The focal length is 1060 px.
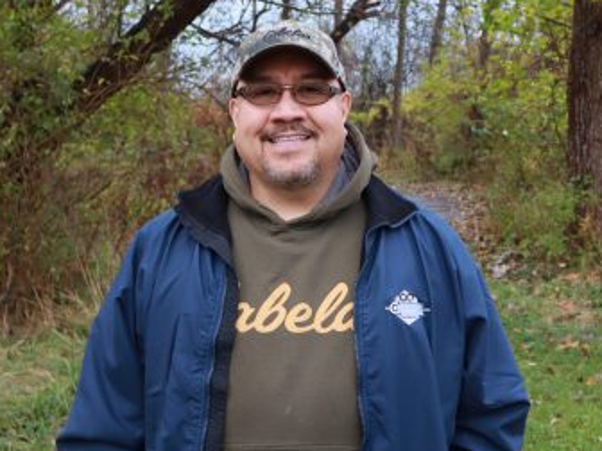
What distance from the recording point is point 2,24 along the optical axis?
8648 millimetres

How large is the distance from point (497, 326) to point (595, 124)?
1185 cm

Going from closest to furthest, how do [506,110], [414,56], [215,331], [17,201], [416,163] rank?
[215,331]
[17,201]
[506,110]
[416,163]
[414,56]

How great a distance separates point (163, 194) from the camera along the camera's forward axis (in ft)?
34.3

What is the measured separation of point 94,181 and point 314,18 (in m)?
4.47

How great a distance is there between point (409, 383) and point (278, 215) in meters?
0.50

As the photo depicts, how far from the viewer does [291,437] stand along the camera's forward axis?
2.36 meters

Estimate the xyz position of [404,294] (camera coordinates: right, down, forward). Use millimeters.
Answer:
(232, 155, 2376)

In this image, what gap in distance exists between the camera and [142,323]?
8.19ft

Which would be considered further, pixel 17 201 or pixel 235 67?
pixel 17 201

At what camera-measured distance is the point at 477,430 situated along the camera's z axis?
2.53 m

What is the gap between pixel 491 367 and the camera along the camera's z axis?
2.51 meters

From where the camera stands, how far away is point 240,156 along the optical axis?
256 centimetres

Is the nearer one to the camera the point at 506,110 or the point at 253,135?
the point at 253,135

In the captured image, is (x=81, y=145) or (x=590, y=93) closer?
(x=81, y=145)

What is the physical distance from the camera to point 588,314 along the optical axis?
10.5 m

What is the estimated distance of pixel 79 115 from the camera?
9.35 metres

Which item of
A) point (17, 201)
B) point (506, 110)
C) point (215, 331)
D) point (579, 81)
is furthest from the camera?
point (506, 110)

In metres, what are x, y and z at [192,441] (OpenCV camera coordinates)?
(-0.24, 0.48, 2.36)

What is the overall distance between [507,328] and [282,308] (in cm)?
789

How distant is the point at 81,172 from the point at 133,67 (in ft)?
3.57

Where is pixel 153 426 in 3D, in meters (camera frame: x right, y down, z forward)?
(-0.34, 0.46, 2.47)

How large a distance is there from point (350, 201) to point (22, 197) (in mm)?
7110
